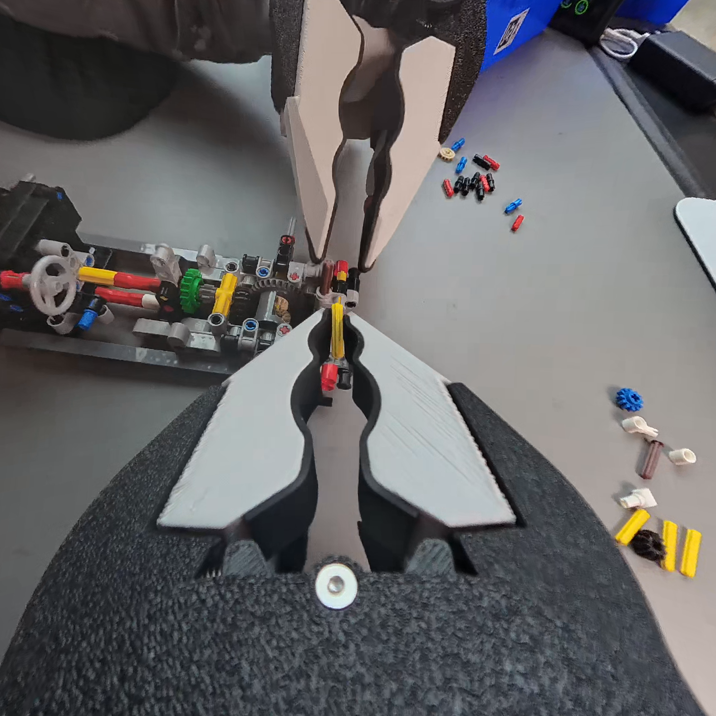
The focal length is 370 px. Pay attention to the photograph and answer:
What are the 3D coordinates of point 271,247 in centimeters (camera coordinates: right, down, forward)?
(-5.6, -7.1, 22.8)

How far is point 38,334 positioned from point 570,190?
15.01 inches

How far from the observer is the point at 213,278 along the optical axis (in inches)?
7.32

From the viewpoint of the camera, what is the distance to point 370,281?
0.758 feet

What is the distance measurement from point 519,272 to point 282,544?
0.244 metres

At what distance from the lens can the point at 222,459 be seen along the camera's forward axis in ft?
0.243

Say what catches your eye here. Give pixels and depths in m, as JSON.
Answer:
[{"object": "brown axle", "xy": [326, 274], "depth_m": 0.171}, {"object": "blue gear", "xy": [629, 399], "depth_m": 0.219}, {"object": "Lego chassis", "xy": [169, 297], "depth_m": 0.164}, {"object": "grey table", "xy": [541, 316], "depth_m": 0.244}, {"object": "thin yellow axle", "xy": [336, 330], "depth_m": 0.133}]

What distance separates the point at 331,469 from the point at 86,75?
0.311m

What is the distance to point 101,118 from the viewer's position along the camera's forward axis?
236 millimetres

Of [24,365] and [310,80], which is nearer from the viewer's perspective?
[310,80]

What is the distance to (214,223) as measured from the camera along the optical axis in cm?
22.8

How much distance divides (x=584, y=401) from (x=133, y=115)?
0.353 metres

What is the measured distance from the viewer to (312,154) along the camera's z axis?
0.490 feet

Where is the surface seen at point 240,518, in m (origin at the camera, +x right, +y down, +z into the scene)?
(-0.021, 0.028, 0.064)

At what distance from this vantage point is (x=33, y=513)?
145mm

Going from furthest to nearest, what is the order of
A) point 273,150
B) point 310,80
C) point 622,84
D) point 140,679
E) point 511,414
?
point 622,84 → point 273,150 → point 511,414 → point 310,80 → point 140,679

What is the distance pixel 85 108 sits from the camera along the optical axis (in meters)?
0.231
